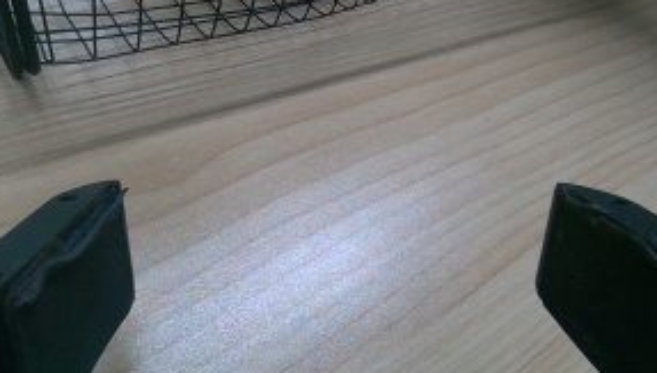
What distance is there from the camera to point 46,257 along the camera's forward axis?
0.222ft

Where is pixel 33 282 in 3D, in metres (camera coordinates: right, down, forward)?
(-0.039, 0.013, 0.063)

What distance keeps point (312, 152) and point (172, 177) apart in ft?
0.153

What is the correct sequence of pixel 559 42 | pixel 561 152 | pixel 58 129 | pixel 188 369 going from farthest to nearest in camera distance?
pixel 559 42, pixel 561 152, pixel 58 129, pixel 188 369

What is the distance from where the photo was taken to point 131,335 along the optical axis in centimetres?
11.6

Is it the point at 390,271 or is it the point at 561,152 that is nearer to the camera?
the point at 390,271

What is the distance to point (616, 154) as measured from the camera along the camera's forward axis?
21.4 centimetres

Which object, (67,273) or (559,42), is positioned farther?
(559,42)

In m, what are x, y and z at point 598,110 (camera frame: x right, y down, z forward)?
(0.121, -0.034, 0.230)

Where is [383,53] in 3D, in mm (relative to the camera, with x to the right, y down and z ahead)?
(22, -55, 211)

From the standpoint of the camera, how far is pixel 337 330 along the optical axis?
131 millimetres

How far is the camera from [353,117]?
7.19 inches

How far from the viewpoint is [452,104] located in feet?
0.668

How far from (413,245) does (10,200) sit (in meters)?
0.115

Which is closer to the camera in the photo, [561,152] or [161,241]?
[161,241]

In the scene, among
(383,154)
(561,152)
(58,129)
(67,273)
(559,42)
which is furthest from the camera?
(559,42)

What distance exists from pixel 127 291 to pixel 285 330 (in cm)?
4.6

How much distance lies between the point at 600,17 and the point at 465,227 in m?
0.194

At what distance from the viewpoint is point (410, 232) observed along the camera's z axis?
158 mm

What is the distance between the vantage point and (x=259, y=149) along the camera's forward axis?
161mm

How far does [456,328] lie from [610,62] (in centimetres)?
18.8

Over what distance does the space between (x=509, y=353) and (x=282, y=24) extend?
0.147 metres

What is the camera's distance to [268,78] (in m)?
0.183
